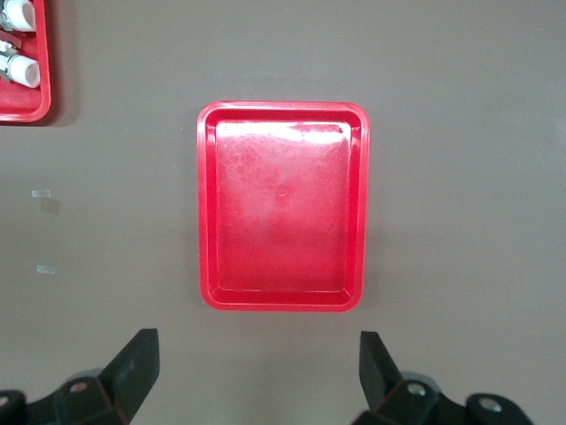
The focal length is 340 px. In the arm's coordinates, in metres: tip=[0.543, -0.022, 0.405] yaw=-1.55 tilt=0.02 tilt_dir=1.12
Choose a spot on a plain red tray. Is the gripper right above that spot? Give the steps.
Plain red tray: at (284, 164)
Spot straight below the gripper: (280, 223)
Error right in the picture ≈ 0.007 m
Error up in the picture ≈ 0.097 m
Picture right, in the arm's axes = (cos(yaw), sin(yaw)) = (cos(-1.55), sin(-1.55)) = (0.021, -1.000)
Picture up, in the arm's axes = (-sin(yaw), cos(yaw)) = (1.000, 0.021)
Move = error right * picture right + error up * picture up = 0.007 * (0.021, -1.000) + 0.097 * (1.000, 0.021) = (0.097, -0.005) m
New position = tip + move = (0.543, -0.022) + (0.097, -0.005) = (0.640, -0.027) m
Length of the move = sqrt(0.097^2 + (-0.005)^2) = 0.097 m
Lined up (within 0.02 m)? 0.097 >= 0.02, so no
